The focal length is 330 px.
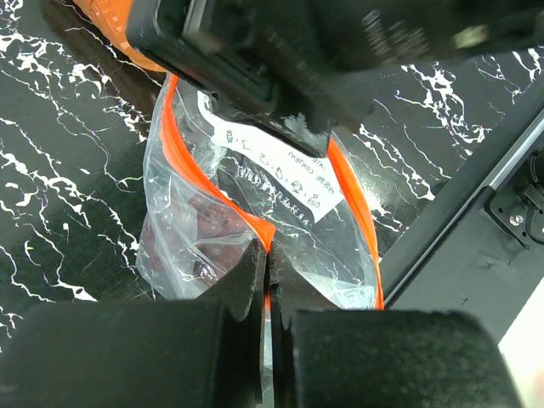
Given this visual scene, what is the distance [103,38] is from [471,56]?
410 millimetres

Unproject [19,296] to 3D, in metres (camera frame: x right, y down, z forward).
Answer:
(-0.240, 0.084, 0.310)

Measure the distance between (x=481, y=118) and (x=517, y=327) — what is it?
0.859 feet

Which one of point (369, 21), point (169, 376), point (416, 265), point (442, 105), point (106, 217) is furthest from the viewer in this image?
point (442, 105)

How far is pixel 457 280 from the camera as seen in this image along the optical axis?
1.242 feet

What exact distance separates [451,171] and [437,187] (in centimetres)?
3.1

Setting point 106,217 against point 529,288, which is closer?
point 106,217

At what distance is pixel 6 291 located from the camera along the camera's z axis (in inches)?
12.18

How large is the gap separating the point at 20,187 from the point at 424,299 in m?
0.443

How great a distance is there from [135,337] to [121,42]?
1.191 ft

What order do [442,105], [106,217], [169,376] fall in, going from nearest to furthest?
1. [169,376]
2. [106,217]
3. [442,105]

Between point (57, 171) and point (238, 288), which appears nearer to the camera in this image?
point (238, 288)

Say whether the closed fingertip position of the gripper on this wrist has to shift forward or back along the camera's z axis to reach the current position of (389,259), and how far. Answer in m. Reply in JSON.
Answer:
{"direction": "forward", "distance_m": 0.226}

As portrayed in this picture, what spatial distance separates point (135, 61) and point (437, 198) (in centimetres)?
38.2

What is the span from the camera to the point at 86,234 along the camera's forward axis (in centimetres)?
33.0

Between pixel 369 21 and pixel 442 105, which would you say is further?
pixel 442 105

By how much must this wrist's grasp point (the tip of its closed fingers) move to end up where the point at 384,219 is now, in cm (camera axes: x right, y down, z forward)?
(13.1, -0.5, 23.3)

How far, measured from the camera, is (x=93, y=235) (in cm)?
33.1

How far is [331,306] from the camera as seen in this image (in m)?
0.082

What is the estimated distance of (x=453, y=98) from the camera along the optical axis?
43.2 cm

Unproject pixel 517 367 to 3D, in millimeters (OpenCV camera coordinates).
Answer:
(275, 181, 370)

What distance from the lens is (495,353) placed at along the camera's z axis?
0.111 feet

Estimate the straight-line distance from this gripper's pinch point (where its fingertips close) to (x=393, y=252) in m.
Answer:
0.270

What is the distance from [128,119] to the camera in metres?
0.361

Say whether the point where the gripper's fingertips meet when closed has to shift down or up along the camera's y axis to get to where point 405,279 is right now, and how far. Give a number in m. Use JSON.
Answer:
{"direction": "down", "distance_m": 0.063}

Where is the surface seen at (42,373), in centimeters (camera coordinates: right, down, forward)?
(-2.1, 1.5, 3.0)

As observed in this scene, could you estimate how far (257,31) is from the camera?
83mm
